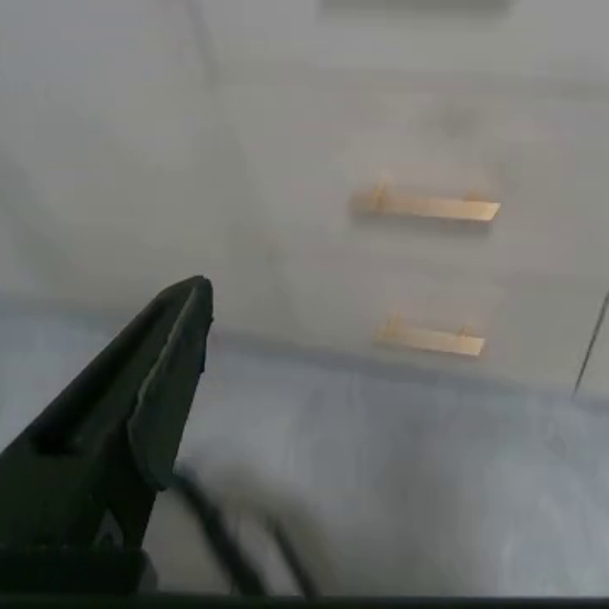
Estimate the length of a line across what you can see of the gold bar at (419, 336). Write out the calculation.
Actual size ≈ 15.3 cm
Edge pixels: (377, 330), (482, 345)
Apparent size = √((482 - 377)² + (345 - 330)²) = 106 px
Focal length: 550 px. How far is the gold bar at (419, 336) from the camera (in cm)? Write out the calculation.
Depth = focal length · actual size / apparent size = 550 · 15.3 / 106 = 79.4 cm
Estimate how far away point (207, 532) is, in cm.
79.3
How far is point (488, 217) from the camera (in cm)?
56.7
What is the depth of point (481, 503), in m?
0.778
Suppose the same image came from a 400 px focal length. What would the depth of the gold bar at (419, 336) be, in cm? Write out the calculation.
Depth = focal length · actual size / apparent size = 400 · 15.3 / 106 = 57.7 cm
